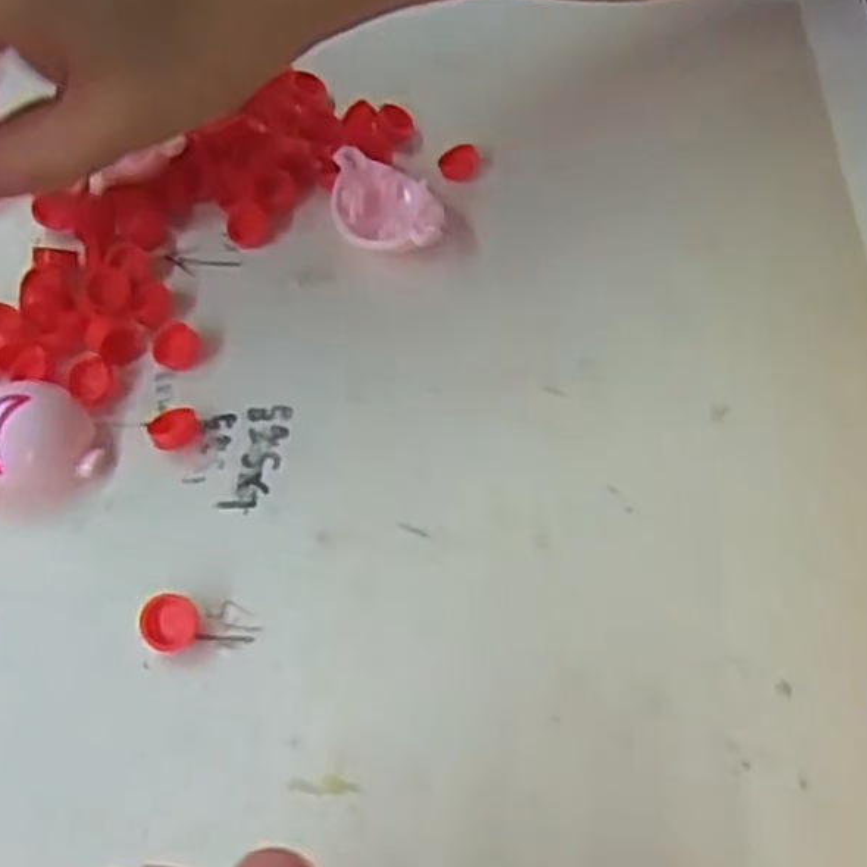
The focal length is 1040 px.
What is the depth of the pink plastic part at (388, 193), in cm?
29.4
